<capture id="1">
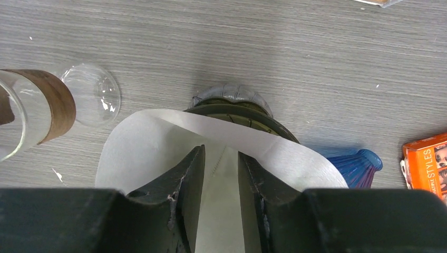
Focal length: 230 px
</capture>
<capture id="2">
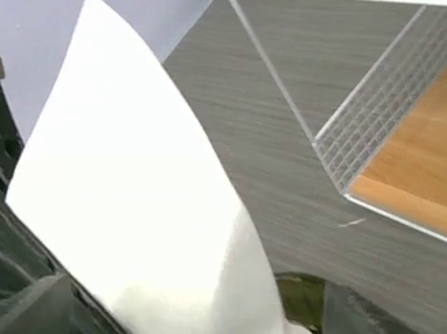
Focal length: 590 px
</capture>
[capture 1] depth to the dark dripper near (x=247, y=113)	5.0 in
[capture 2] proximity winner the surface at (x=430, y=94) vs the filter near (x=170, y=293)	the filter near (x=170, y=293)
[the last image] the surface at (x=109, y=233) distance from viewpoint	6.1 in
